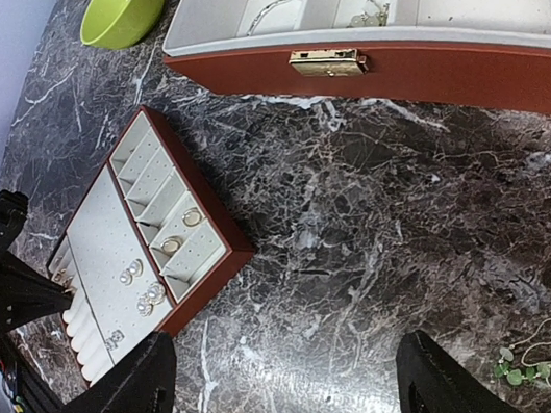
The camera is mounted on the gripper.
If you had to point to where the lime-green bowl at (124, 9) is, would you point right or left of centre? -> left
If this picture were projected onto a translucent screen, which side would the lime-green bowl at (124, 9) be on for someone watching from behind it: right or left? -> right
Which side of the frame should the arm head for if it wants to touch the cream-lined tray at (150, 214): right or left? -> left
